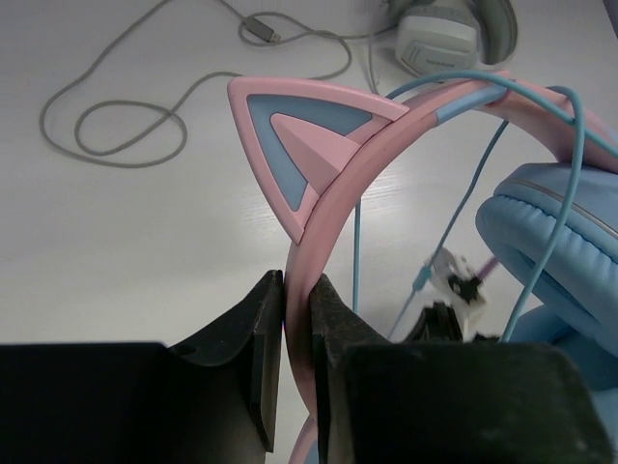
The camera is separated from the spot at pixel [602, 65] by 61.8 centimetres.
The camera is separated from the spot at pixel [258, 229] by 47.1 centimetres.
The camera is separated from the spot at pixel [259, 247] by 46.8 centimetres.
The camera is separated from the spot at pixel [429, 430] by 2.9 centimetres.
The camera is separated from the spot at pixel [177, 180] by 46.4 centimetres.
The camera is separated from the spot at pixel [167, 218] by 45.4 centimetres.
